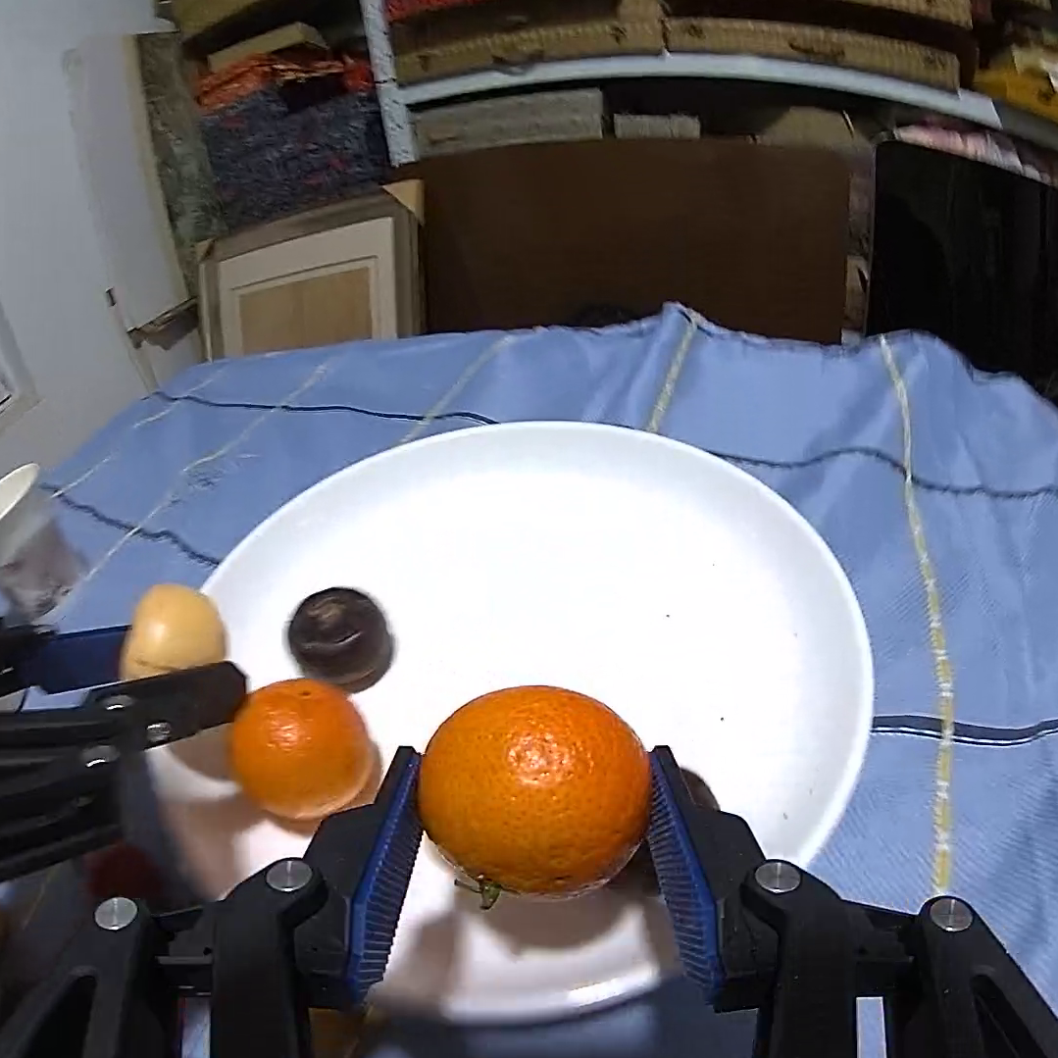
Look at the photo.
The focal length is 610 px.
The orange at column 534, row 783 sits 96 mm from the camera.
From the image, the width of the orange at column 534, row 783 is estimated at 41 mm.
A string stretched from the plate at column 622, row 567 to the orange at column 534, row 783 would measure 167 mm.
